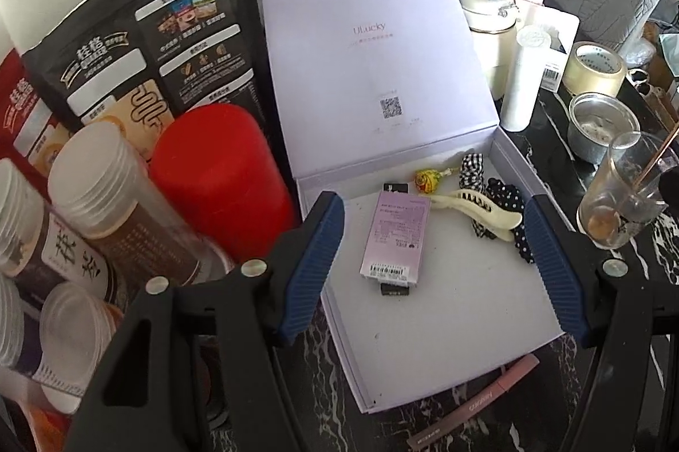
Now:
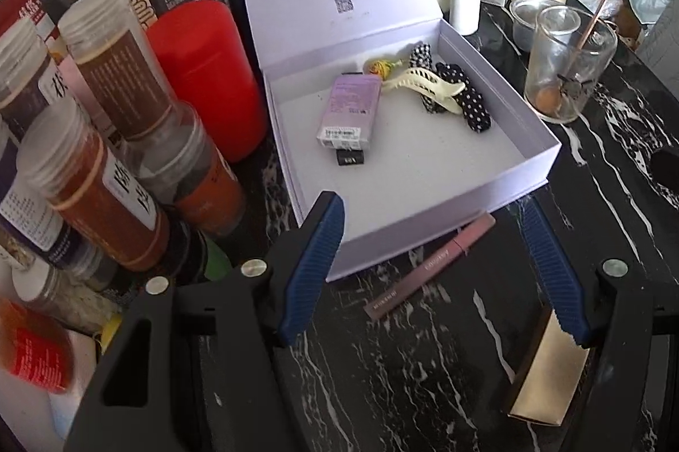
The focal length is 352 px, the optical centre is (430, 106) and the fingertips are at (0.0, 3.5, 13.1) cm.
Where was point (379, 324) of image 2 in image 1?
out of view
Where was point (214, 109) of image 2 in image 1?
[241, 240]
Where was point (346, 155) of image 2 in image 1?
[391, 289]
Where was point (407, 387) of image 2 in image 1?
out of view
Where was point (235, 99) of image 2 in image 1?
[265, 223]
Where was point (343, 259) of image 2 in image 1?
[386, 394]
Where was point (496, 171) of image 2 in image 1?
[543, 307]
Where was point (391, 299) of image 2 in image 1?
[434, 435]
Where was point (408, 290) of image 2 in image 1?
[451, 426]
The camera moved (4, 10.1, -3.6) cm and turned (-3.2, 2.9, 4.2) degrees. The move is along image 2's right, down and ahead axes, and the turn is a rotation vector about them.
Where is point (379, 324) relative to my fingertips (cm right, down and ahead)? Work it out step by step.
In image 1: out of view, so can't triangulate
Depth ≈ 22.8 cm
Right of the camera ≈ -3.8 cm
Down from the camera ≈ 16.5 cm
Offset = (right, down, depth) - fingertips = (-3.8, 16.5, 22.8) - (0.0, 3.5, 13.1) = (-3.8, 13.0, 9.7) cm
If I closed now, would that point be between the fingertips? no
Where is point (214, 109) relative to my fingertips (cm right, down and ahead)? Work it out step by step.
In image 1: (241, 240)
Lens distortion: too large to triangulate
Depth ≈ 27.0 cm
Right of the camera ≈ -19.1 cm
Down from the camera ≈ 0.3 cm
Offset = (right, down, depth) - fingertips = (-19.1, 0.3, 27.0) - (0.0, 3.5, 13.1) = (-19.1, -3.2, 13.9) cm
If I closed now, would that point be between the fingertips? no
